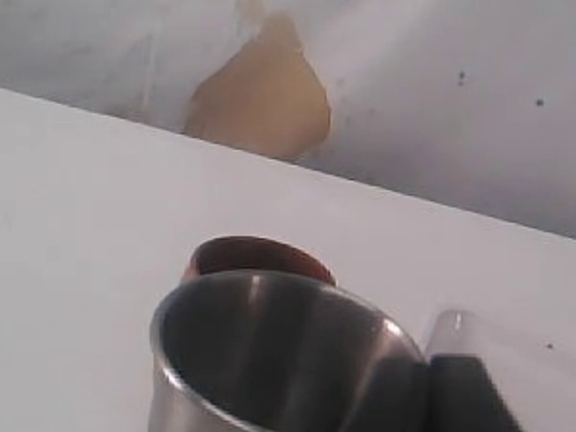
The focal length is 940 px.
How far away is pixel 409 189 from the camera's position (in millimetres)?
831

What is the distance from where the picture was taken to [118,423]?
448 millimetres

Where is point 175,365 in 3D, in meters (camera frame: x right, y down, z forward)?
(-0.033, 0.045, 0.299)

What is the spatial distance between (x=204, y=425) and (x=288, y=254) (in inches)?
7.43

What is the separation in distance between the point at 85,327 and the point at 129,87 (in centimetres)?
34.1

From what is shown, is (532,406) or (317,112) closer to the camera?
(532,406)

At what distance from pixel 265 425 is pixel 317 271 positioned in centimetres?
10.7

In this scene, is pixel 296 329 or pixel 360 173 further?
pixel 360 173

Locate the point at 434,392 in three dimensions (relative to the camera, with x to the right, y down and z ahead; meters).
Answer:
(0.016, 0.019, 0.103)

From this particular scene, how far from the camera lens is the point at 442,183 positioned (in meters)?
0.83

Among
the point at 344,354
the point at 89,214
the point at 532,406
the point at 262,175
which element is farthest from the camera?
the point at 262,175

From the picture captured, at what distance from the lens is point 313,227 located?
66.8cm

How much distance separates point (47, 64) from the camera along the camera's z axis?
79.8 centimetres

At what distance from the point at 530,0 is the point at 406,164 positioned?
17.7 centimetres

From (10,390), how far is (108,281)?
0.355 feet

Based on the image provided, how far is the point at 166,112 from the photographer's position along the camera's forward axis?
2.663ft

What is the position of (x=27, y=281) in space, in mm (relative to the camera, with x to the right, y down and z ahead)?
(-136, 34, 530)

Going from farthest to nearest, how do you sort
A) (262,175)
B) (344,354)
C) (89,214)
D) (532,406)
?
(262,175)
(89,214)
(532,406)
(344,354)

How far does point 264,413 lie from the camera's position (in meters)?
0.35

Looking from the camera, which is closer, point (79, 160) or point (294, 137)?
point (79, 160)

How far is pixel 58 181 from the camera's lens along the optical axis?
638mm

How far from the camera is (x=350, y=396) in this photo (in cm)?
33.2

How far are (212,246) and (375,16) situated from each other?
1.265 feet
